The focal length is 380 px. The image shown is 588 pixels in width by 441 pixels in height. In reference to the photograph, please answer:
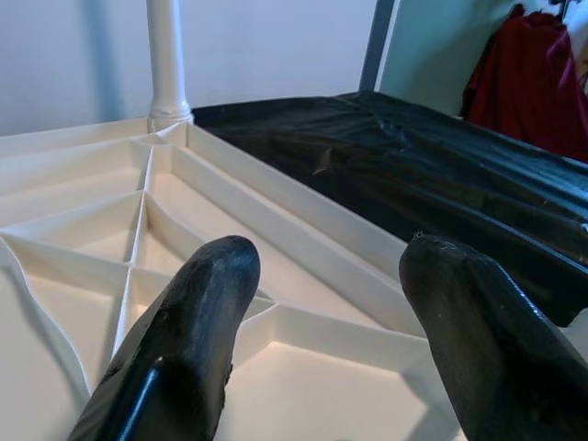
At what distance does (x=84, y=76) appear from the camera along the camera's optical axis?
0.458 meters

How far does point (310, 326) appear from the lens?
193mm

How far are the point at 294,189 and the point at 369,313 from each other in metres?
0.127

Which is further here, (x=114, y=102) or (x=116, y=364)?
(x=114, y=102)

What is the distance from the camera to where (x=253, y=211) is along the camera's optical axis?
0.989ft

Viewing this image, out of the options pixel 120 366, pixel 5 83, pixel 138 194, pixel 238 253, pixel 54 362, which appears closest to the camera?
pixel 120 366

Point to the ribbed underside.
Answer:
(138, 240)

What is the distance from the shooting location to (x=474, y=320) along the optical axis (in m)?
0.068

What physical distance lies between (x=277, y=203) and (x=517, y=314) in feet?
0.874

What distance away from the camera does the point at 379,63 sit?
0.860 metres

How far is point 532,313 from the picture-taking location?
64 mm

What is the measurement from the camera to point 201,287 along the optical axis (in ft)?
0.235

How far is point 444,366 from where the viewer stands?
0.078 meters

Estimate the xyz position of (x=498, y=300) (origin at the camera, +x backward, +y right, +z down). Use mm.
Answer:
(-66, 36, 14)

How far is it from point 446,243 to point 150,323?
0.216 feet

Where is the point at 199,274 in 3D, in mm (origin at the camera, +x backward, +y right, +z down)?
(-75, -20, 11)

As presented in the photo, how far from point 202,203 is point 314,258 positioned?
0.386 feet

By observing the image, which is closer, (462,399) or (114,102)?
(462,399)
